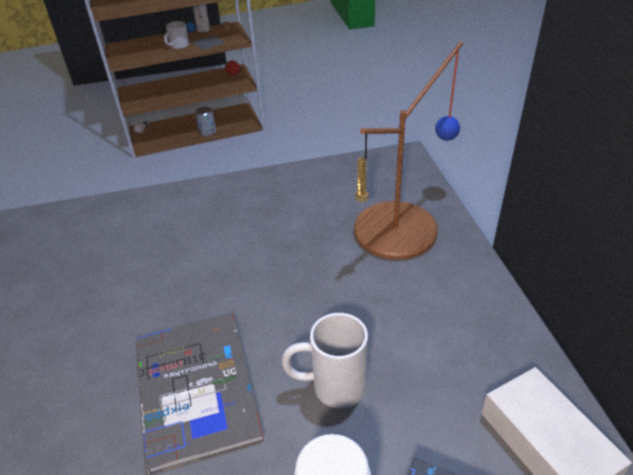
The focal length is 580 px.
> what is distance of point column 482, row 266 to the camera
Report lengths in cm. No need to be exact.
Somewhere near 88 cm.
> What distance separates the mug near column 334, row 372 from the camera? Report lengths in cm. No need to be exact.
Approximately 66 cm.
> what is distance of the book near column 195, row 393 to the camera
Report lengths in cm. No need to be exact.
Roughly 72 cm from the viewpoint.
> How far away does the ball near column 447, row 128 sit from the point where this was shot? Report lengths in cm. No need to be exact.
Roughly 92 cm.
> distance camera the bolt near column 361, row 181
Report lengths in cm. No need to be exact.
Close to 79 cm.
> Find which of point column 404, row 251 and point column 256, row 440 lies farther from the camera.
Point column 404, row 251 lies farther out.
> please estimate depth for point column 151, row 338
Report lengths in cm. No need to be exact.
I'd say 79 cm.
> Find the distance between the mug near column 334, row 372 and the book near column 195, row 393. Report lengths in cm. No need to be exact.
Roughly 19 cm in a straight line.
